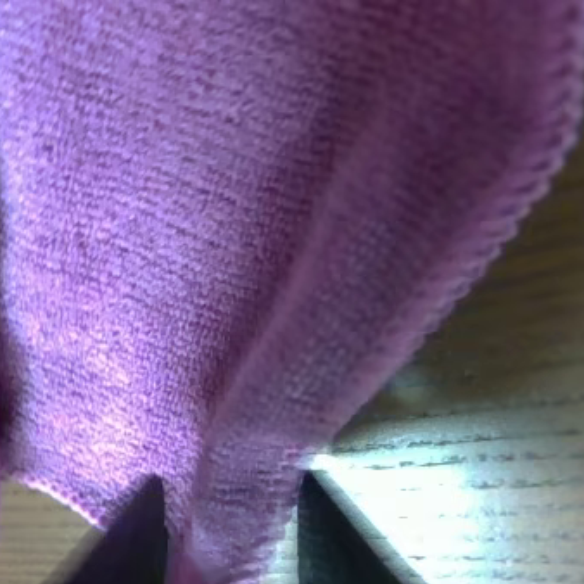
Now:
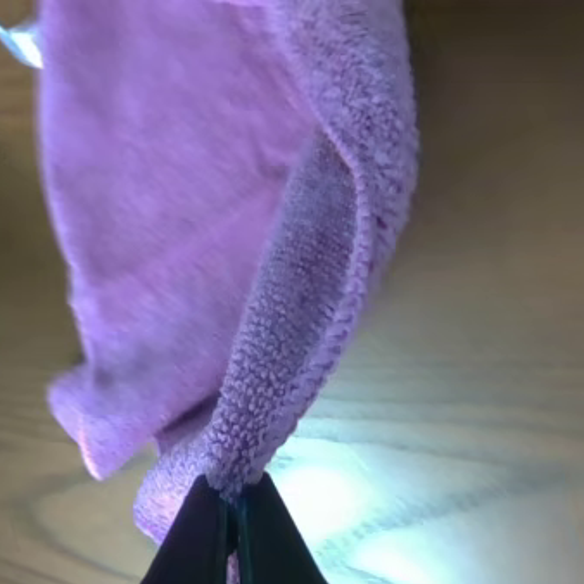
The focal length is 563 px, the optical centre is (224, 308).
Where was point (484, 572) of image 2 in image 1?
out of view
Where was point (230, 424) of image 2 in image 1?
moved
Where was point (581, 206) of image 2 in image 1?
out of view
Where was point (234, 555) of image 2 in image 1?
on the gripper
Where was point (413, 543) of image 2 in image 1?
out of view
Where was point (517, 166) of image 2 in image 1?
out of view
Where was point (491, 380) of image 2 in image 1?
out of view
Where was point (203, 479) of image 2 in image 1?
on the gripper
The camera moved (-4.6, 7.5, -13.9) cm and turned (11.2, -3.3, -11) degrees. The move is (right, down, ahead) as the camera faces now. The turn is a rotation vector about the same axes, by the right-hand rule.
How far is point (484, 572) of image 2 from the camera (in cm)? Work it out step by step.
Same point in image 1: out of view, so can't triangulate
Depth: about 23.1 cm
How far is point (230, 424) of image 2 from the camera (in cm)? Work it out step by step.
Same point in image 1: it moved, so can't triangulate
Depth: about 9.3 cm
